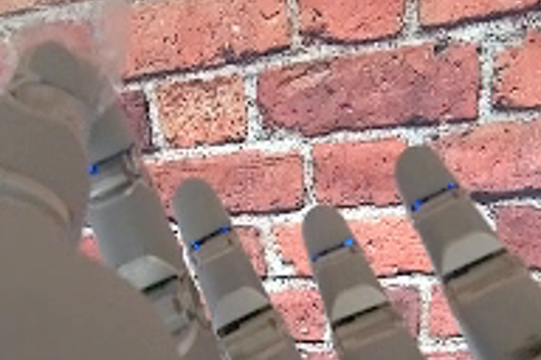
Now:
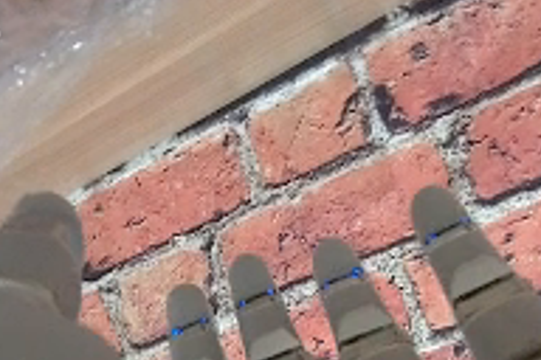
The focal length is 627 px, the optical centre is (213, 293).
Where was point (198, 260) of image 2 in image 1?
out of view
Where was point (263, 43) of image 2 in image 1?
out of view
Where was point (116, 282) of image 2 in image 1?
out of view
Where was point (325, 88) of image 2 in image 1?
out of view
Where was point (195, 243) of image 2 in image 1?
out of view
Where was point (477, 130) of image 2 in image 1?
out of view
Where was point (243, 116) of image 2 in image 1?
out of view
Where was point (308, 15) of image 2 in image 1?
out of view
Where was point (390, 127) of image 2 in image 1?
out of view
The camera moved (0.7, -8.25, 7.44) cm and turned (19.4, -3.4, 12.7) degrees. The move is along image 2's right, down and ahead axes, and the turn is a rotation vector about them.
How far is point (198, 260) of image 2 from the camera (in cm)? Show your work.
Match in image 1: out of view, so can't triangulate
Depth: about 50.6 cm
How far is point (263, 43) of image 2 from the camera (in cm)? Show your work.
Match in image 1: out of view, so can't triangulate
Depth: about 36.2 cm
